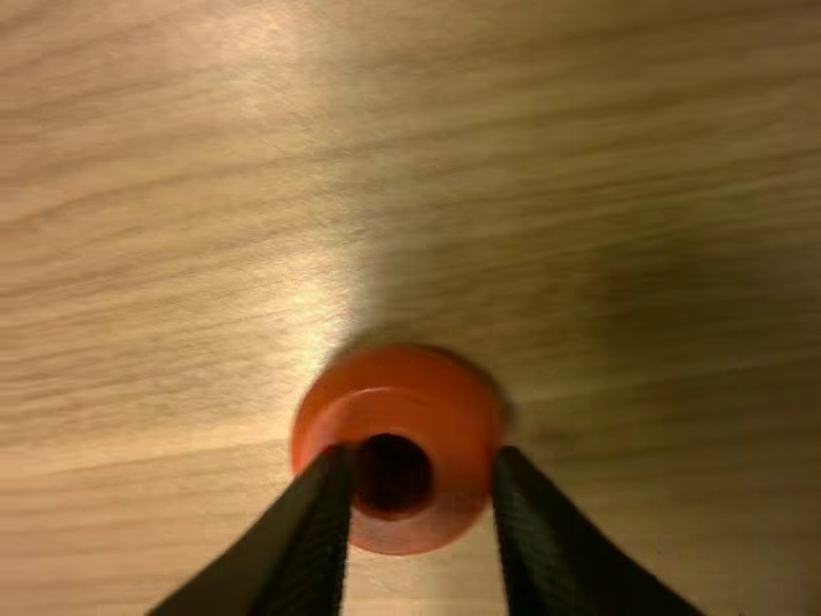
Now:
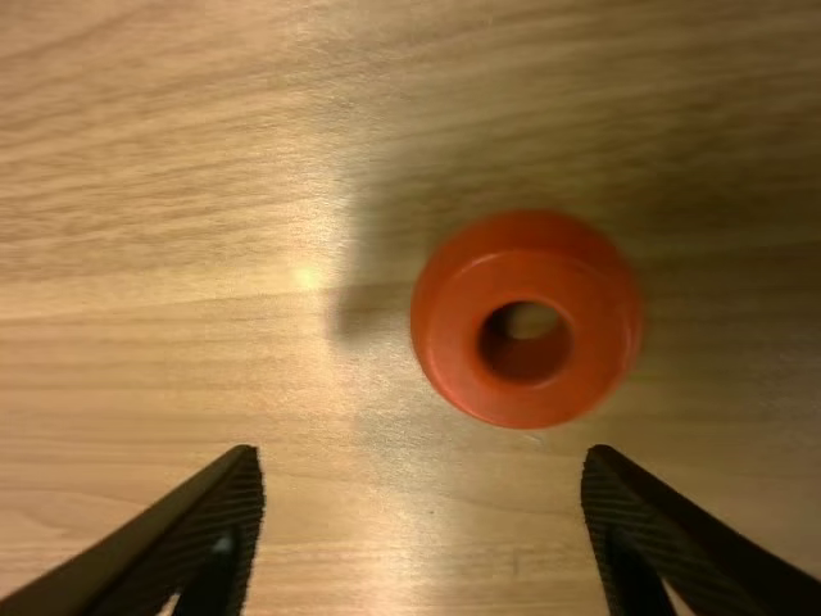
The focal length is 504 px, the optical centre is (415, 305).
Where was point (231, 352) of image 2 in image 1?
[91, 517]
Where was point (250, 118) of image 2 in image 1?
[89, 315]
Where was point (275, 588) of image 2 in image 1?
out of view
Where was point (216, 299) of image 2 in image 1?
[73, 469]
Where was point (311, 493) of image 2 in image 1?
out of view
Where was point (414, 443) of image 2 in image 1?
hidden
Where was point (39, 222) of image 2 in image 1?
out of view
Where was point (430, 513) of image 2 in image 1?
out of view
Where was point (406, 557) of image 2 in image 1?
out of view
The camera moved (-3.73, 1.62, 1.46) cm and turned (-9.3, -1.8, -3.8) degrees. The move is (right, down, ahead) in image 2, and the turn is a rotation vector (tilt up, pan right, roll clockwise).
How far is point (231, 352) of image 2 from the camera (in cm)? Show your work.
Match in image 1: (91, 517)
Lens distortion: small
Corrected for the turn = (91, 517) rotated by (9.3, 1.8, 3.8) degrees = (118, 404)
Parallax in x = 118 − 231 = -113 px
Pixels from centre = 118 − 415 = -297 px
Depth = (focal length × move right − pixels from centre × move ahead) ÷ parallax = (504 × (-3.73) − (-297) × 1.46) ÷ (-113) = (-1879.92 − (-433.62)) ÷ (-113) = -1446.3 ÷ (-113) = 12.8 cm
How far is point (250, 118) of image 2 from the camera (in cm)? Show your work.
Match in image 1: (89, 315)
Lens distortion: small
Corrected for the turn = (89, 315) rotated by (9.3, 1.8, 3.8) degrees = (110, 212)
Parallax in x = 110 − 250 = -140 px
Pixels from centre = 110 − 415 = -305 px
Depth = (focal length × move right − pixels from centre × move ahead) ÷ parallax = (504 × (-3.73) − (-305) × 1.46) ÷ (-140) = (-1879.92 − (-445.3)) ÷ (-140) = -1434.62 ÷ (-140) = 10.2 cm
